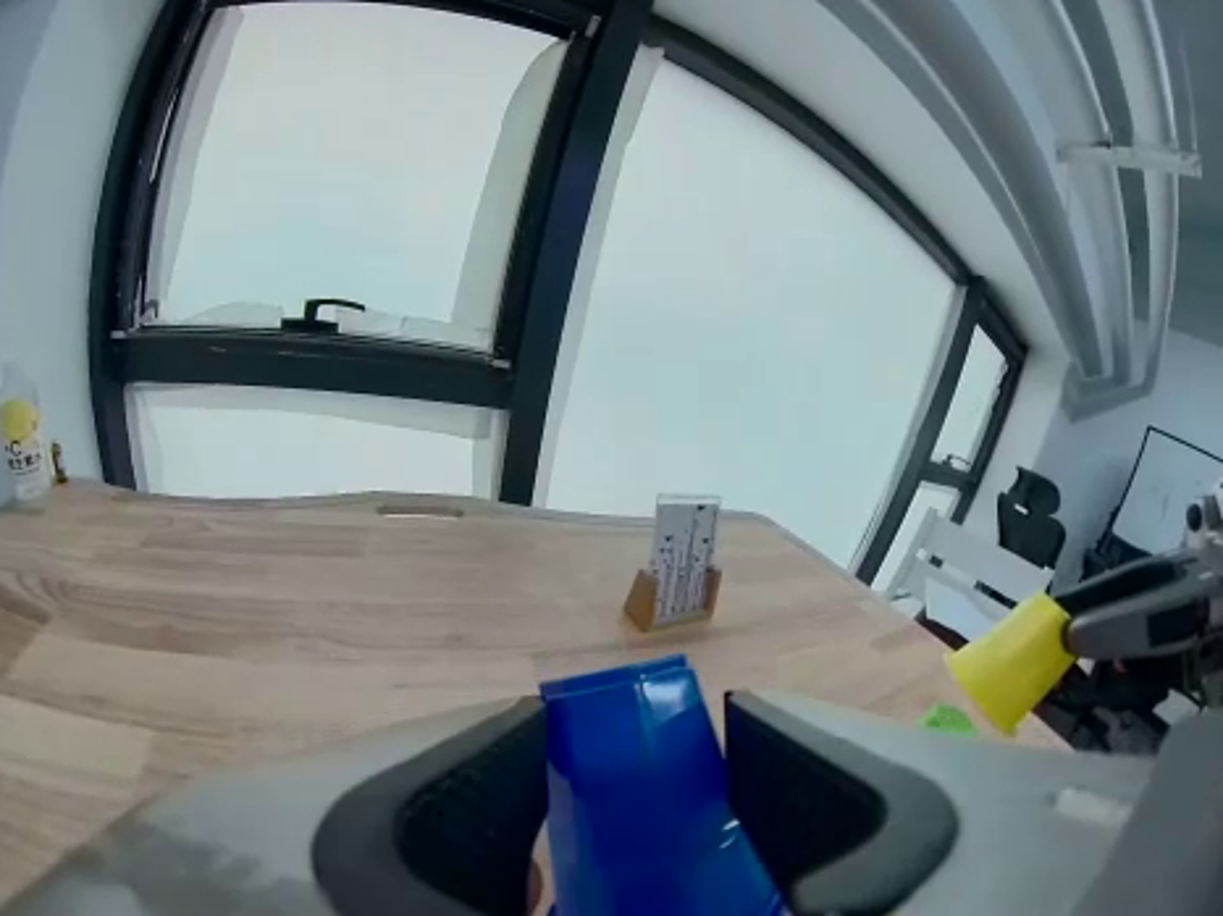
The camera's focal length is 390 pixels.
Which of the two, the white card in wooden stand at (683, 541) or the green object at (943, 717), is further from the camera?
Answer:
the white card in wooden stand
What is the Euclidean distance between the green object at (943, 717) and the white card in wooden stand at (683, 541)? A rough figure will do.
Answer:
29 cm
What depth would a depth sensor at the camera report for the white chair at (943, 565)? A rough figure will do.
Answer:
85 cm
